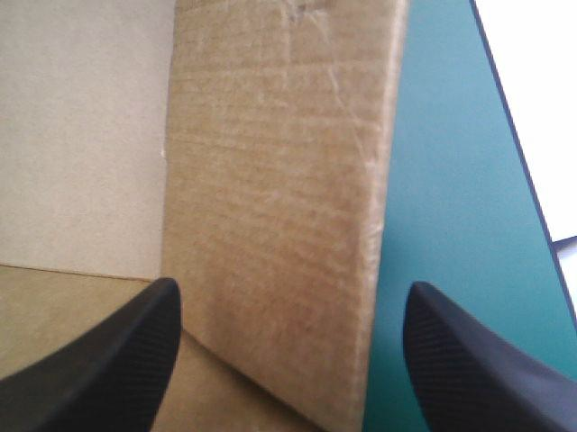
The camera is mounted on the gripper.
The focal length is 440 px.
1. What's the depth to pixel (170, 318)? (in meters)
0.112 m
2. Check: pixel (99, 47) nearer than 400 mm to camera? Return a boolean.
True
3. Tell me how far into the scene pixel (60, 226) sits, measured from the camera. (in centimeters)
19.5 cm
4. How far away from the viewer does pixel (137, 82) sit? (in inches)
7.4 in
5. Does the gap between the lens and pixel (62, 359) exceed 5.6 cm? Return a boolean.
True
